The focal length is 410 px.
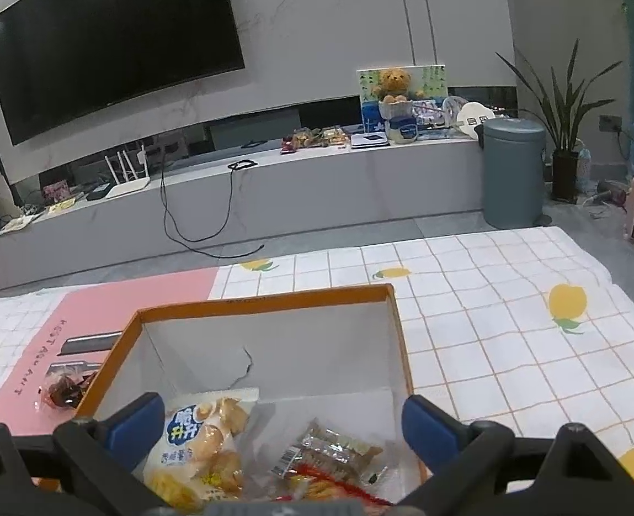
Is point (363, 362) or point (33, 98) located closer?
point (363, 362)

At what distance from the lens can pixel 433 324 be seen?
0.424m

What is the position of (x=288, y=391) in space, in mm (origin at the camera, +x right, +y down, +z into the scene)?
(-25, 117, 352)

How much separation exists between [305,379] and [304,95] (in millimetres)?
1523

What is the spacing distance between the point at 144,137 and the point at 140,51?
1.349 ft

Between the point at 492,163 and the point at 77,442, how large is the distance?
152.5cm

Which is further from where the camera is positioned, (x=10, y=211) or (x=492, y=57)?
(x=10, y=211)

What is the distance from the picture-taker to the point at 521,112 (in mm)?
1654

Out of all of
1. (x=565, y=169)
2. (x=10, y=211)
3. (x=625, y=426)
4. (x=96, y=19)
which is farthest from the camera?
(x=10, y=211)

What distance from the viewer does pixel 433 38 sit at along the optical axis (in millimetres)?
1536

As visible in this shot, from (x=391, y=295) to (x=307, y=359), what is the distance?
3.74 inches

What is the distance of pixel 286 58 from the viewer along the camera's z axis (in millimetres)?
1565

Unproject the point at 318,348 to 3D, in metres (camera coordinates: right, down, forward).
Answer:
(0.002, 0.073, 0.329)

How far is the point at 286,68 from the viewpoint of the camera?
1.589 m

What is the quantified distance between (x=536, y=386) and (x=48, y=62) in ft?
6.565

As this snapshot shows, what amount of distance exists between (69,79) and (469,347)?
183.9 cm

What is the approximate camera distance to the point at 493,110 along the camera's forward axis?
5.016ft

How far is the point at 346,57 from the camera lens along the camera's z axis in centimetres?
157.4

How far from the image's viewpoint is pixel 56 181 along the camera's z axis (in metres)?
1.786

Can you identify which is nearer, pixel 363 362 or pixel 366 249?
pixel 363 362

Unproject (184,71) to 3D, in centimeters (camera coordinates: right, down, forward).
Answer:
(-51.1, -76.0, 148.7)

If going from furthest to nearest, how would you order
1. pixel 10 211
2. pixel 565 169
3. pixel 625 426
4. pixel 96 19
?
1. pixel 10 211
2. pixel 565 169
3. pixel 96 19
4. pixel 625 426

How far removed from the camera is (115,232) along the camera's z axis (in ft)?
5.290
